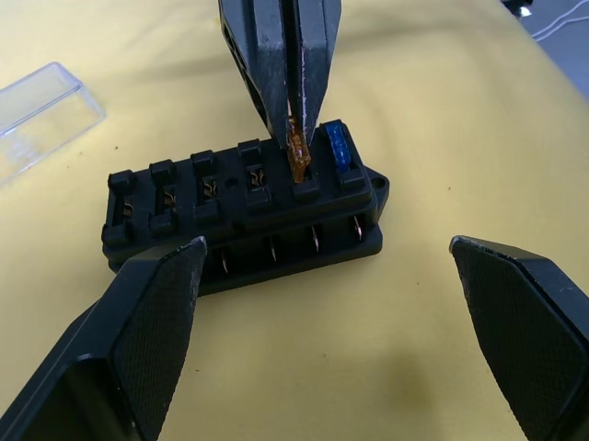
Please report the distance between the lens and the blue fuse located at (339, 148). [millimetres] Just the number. 123
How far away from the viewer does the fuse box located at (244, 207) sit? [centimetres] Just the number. 12.1
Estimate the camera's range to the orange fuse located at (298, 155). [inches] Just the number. 4.6
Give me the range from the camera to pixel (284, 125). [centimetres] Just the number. 12.0
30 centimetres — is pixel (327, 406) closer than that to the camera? Yes.
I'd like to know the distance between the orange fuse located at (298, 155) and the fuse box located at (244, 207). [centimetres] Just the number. 2.5
